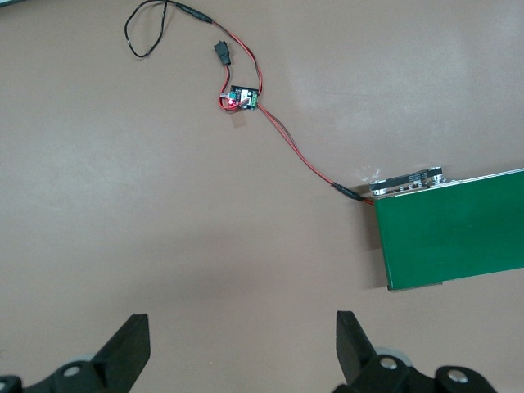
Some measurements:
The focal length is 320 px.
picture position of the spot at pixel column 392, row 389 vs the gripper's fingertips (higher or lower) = lower
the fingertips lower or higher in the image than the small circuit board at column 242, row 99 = lower
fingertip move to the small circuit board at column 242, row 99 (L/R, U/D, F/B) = left 2.8 cm, up 20.1 cm, forward 39.8 cm
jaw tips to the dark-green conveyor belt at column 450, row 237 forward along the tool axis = 31.7 cm
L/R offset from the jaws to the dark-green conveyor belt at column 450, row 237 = right 29.4 cm
